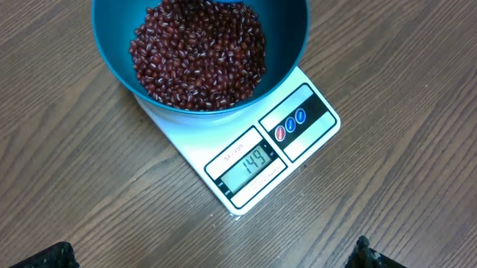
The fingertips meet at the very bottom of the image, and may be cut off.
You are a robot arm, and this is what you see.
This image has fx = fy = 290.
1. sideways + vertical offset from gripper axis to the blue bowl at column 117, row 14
left: 85 mm, then up: 77 mm
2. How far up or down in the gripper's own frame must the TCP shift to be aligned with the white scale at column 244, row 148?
down: 44 mm
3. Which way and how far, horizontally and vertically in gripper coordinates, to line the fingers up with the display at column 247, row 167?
right: 31 mm, then down: 61 mm
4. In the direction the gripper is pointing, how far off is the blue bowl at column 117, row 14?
199 mm
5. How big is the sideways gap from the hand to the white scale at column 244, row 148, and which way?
right: 27 mm
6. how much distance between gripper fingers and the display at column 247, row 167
194 mm
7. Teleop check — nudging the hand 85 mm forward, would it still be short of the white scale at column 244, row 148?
yes
